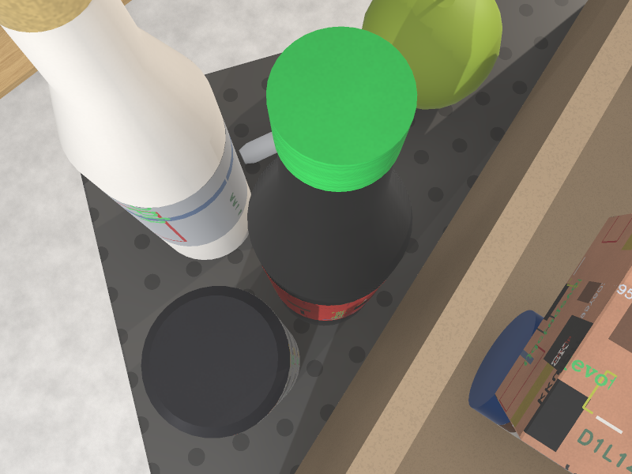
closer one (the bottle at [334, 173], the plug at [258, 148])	the bottle
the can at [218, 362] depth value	192 millimetres
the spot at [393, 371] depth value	181 millimetres
